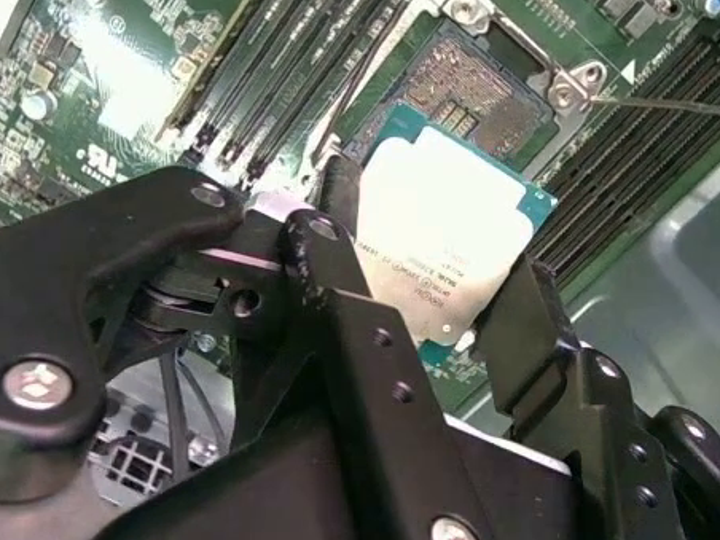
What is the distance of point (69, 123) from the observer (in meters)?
0.232

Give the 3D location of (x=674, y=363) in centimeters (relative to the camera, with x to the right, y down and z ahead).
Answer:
(10.5, 3.1, 20.4)

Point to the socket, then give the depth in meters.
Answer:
[480,86], 0.220 meters

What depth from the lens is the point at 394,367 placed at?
0.083m

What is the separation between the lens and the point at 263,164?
0.236 m

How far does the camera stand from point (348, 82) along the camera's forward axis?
0.729ft

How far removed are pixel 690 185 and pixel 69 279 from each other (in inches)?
9.20

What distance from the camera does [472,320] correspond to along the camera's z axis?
0.503 feet

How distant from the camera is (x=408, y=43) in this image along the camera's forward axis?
0.215 metres

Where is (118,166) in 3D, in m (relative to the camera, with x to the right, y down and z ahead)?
(-0.090, -0.039, 0.240)

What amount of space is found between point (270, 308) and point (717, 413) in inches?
5.68

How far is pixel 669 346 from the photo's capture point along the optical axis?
0.210 metres

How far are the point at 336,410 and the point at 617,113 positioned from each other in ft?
0.630

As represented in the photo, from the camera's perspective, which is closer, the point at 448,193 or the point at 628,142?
the point at 448,193

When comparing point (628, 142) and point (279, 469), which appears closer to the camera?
point (279, 469)

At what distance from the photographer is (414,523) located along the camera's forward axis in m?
0.061

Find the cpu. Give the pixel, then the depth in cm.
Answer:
[440, 236], 14.5 cm

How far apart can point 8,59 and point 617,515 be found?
234mm

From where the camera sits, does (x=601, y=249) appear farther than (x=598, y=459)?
Yes
